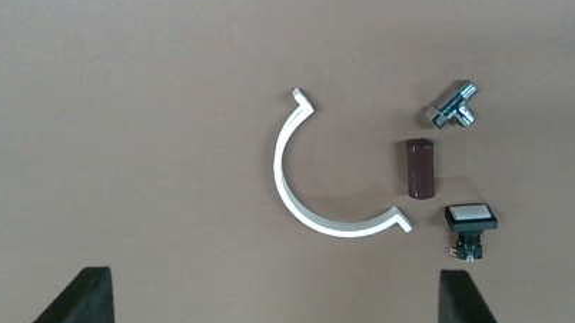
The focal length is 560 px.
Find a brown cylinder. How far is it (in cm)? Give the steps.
Position in the image: (422, 179)
Edges: (419, 138), (422, 198)
Size in pixels = √((422 − 419)² + (198 − 138)²) = 60 px
Real size ≈ 6.5 cm
Distance = focal length × real size ÷ size in pixels = 560 × 6.5 ÷ 60 = 60.7 cm
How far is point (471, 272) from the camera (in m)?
0.645
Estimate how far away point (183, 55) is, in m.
0.592
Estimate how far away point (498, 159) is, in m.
0.619
